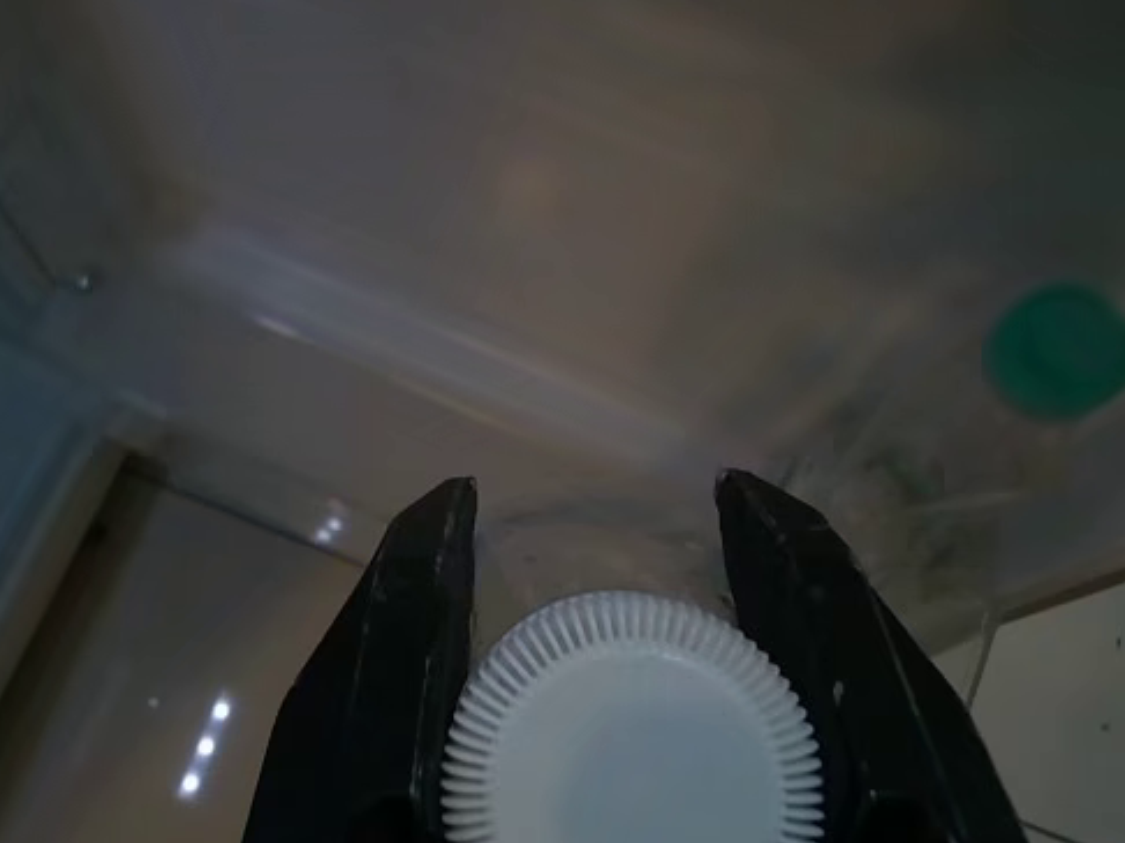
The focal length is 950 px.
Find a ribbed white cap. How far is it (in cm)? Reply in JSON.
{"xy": [630, 779], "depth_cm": 7.0}
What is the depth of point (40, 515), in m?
0.56
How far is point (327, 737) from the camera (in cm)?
7.2
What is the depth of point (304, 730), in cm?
7.3
